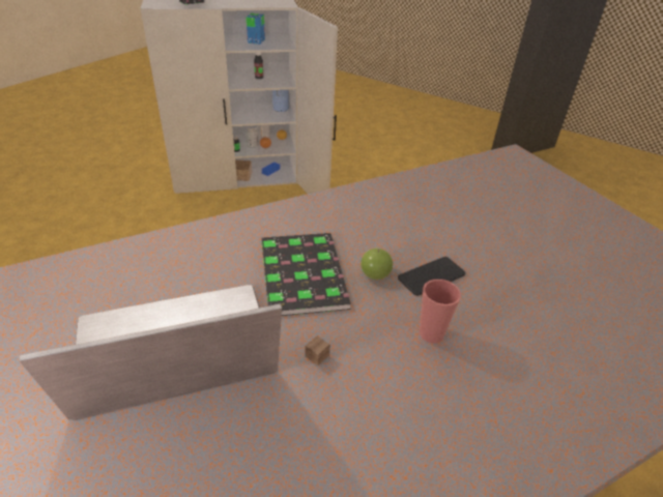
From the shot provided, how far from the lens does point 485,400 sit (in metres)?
0.86

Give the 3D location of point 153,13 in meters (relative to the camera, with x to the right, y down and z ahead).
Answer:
(-0.779, -1.029, 2.160)

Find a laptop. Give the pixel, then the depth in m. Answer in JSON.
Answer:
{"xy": [160, 352], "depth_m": 0.715}

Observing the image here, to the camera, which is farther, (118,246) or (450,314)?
(118,246)

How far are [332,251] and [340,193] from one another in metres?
0.28

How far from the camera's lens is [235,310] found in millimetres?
991

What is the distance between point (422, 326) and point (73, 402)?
1.999 ft

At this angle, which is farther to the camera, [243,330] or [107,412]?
[107,412]

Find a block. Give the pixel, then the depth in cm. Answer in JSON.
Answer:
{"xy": [317, 350], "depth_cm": 89.3}

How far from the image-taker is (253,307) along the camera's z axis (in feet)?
3.28

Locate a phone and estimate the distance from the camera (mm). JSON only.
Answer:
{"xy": [429, 272], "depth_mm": 1112}

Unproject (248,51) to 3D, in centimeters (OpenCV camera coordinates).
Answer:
(-39.8, -94.3, 235.3)

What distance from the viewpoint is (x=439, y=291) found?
0.95 metres

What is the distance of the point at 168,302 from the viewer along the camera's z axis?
998 mm

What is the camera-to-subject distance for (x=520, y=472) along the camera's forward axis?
30.07 inches

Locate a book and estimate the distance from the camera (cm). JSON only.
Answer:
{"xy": [304, 274], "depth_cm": 107.7}

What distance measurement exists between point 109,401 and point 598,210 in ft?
4.21

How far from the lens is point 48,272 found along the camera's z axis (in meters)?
1.07

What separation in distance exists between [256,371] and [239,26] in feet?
7.13

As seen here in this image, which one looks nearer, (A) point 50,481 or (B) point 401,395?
(A) point 50,481

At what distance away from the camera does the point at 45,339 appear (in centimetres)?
92.8
